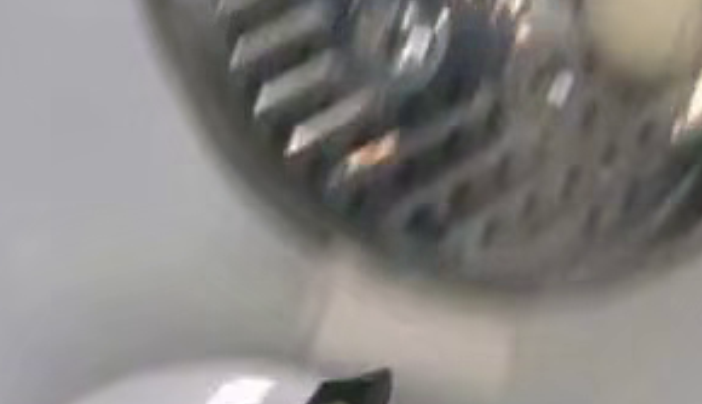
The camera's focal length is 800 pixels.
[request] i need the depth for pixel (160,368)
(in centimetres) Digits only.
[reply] 50.1
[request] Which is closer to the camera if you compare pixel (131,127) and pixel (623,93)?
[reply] pixel (623,93)
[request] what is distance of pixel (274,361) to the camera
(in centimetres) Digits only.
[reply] 50.9
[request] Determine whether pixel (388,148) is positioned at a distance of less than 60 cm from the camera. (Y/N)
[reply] Y.
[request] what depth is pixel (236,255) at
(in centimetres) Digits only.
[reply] 51.5
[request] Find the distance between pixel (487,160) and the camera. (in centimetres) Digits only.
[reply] 38.1
